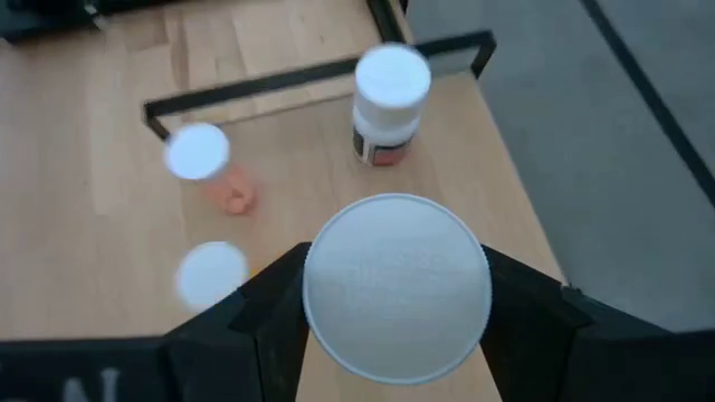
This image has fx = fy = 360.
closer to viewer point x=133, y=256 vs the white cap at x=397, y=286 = white cap at x=397, y=286
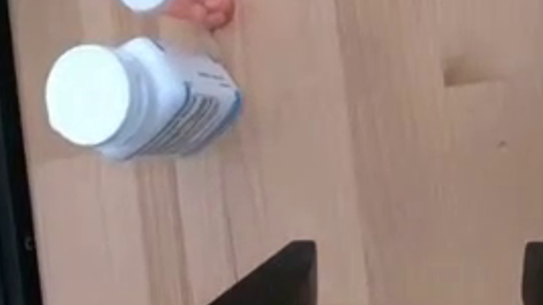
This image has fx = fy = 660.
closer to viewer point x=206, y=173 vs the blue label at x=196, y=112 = blue label at x=196, y=112
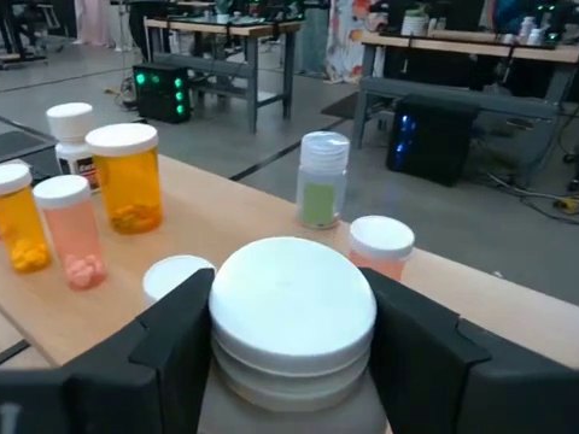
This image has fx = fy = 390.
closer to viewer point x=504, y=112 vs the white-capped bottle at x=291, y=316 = white-capped bottle at x=291, y=316
